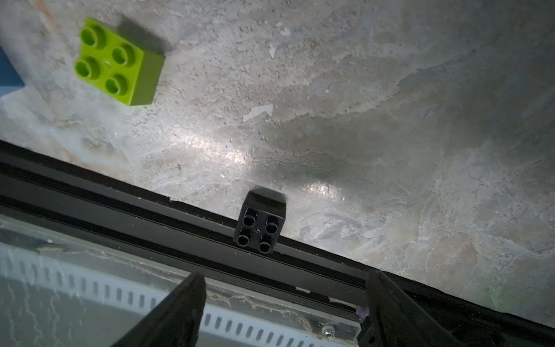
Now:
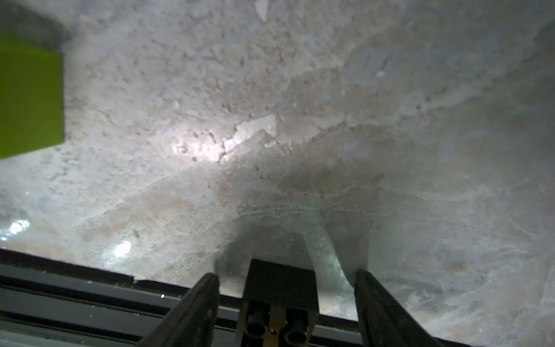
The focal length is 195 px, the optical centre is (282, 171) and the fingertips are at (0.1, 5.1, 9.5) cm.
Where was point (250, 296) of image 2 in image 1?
[246, 206]
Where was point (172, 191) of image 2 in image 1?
[207, 141]
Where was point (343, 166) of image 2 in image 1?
[306, 138]
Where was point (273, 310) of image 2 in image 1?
[258, 216]
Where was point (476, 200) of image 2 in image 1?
[377, 166]
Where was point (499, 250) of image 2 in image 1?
[391, 200]
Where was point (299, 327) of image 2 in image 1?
[273, 223]
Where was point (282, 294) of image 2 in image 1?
[265, 208]
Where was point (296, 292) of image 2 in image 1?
[273, 209]
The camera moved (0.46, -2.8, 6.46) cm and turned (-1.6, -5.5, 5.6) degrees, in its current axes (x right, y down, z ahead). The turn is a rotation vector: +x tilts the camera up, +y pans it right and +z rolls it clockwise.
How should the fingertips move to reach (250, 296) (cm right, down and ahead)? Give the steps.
Match in image 1: (246, 206)
Lens distortion: small
With the camera's turn undone = (246, 206) rotated by (1.6, 5.5, -5.6) degrees = (268, 202)
Shift in y = 202 - 296 = -94 px
Pixels from centre = 202 - 171 = 31 px
Depth = (focal length * move down - pixels from centre * move ahead) / shift = (195 * (-2.8) - 31 * 6.46) / (-94) = (-546 - 200.26) / (-94) = -746.26 / (-94) = 7.9 cm
Right of the camera: about -1.3 cm
Down from the camera: about 4.8 cm
From the fingertips = (right, down, depth) - fingertips = (-1.3, 4.8, 7.9) - (0.1, 5.1, 9.5) = (-1.4, -0.3, -1.6) cm
Would closing now pinch that exact spot? yes
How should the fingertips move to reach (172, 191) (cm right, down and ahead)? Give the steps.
Match in image 1: (207, 141)
Lens distortion: small
With the camera's turn undone = (207, 141) rotated by (1.6, 5.5, -5.6) degrees = (225, 143)
Shift in x = 225 - 172 = 53 px
Pixels from centre = 225 - 282 = -57 px
Depth = (focal length * move right - pixels from centre * move ahead) / shift = (195 * 0.46 - (-57) * 6.46) / 53 = (89.7 - (-368.22)) / 53 = 457.92 / 53 = 8.6 cm
Right of the camera = (x - centre x) * depth / focal length = (172 - 282) * 8.6 / 195 = -4.9 cm
Down from the camera = (y - centre y) * depth / focal length = (191 - 171) * 8.6 / 195 = 0.9 cm
From the fingertips = (right, down, depth) - fingertips = (-4.9, 0.9, 8.6) - (0.1, 5.1, 9.5) = (-5.0, -4.2, -0.9) cm
Would closing now pinch that exact spot? no
